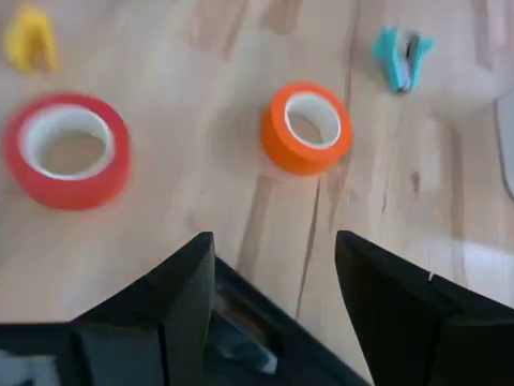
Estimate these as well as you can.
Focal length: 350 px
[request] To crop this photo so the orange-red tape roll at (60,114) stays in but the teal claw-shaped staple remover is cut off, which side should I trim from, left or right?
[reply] right
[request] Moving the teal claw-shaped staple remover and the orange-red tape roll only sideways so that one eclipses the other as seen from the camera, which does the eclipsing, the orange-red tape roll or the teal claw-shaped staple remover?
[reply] the orange-red tape roll
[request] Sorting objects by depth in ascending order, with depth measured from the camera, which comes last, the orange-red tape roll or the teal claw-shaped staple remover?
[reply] the teal claw-shaped staple remover
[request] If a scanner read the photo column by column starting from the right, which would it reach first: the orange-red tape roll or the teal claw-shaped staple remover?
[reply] the teal claw-shaped staple remover
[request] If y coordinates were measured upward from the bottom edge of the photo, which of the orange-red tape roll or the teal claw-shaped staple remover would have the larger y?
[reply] the teal claw-shaped staple remover
